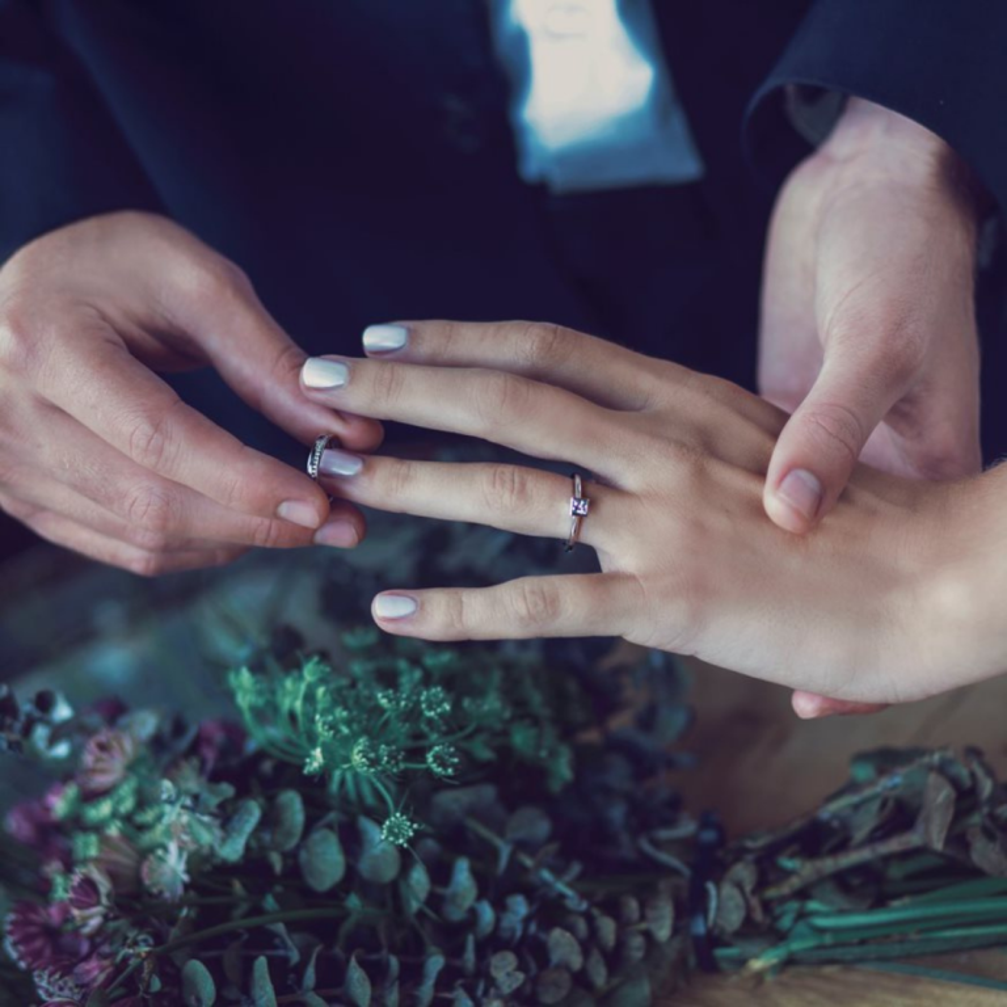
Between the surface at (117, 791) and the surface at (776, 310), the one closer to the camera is the surface at (117, 791).
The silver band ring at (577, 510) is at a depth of 396 mm.
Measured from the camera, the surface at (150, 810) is 398 mm away.
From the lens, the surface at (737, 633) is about 397 mm away.
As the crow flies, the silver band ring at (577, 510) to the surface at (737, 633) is 52 mm.
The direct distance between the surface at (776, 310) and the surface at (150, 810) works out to 264 mm.
